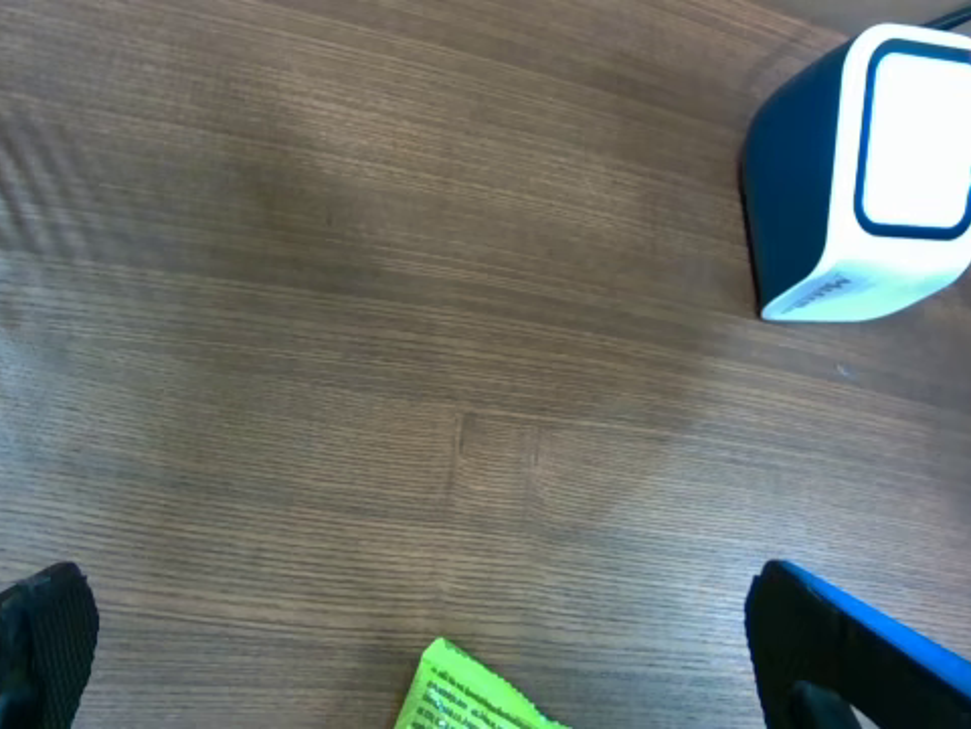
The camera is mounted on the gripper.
After mirroring the image left-to-right, which would appear higher, the green packet seen at <460, 697> or the white barcode scanner? Answer: the white barcode scanner
With image rows numbered from the top starting at zero, is the row number of the green packet seen at <460, 697> larger than that of the white barcode scanner? Answer: yes
If the photo is rotated 180 degrees, on which side of the green packet seen at <460, 697> does the white barcode scanner appear, left or right? Answer: left
If a person has spotted the green packet seen at <460, 697>, is looking leftward in the picture the right advice for finding the white barcode scanner? Answer: no
